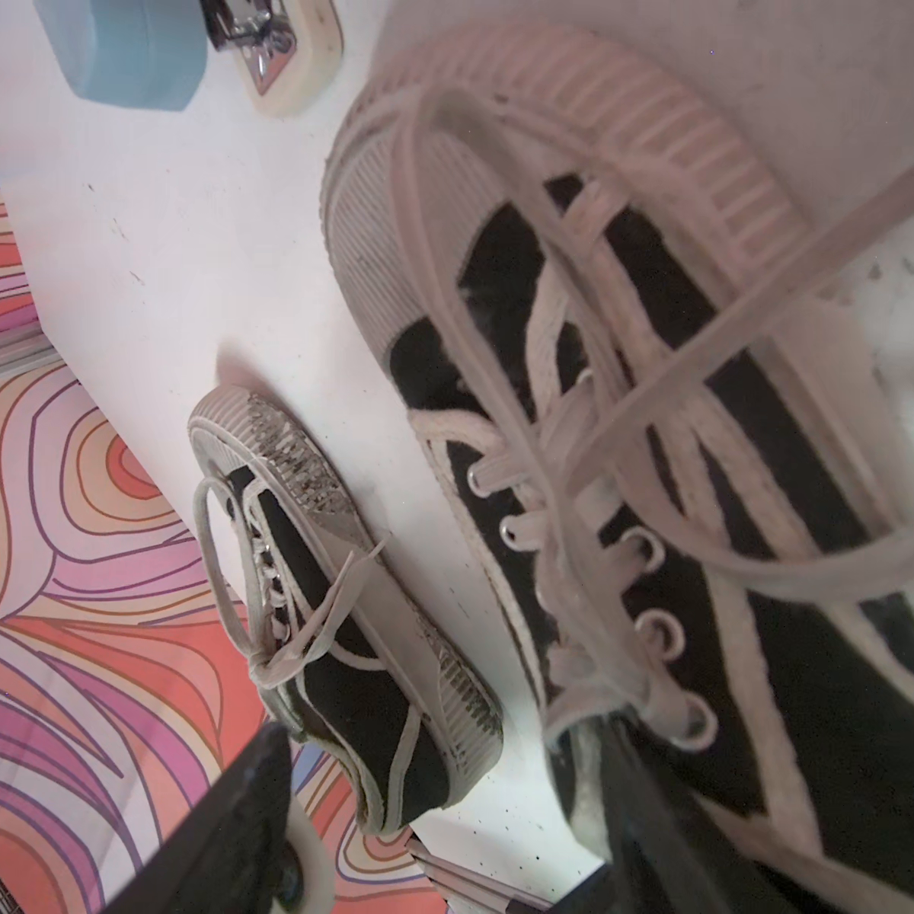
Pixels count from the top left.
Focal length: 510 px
**Question:** Length of the shoe at (370, 690), in inches?
**Answer:** 9.2 inches

**Question:** The shoe at (370, 690) is how far from the camera, in inches?
**Answer:** 10.0 inches

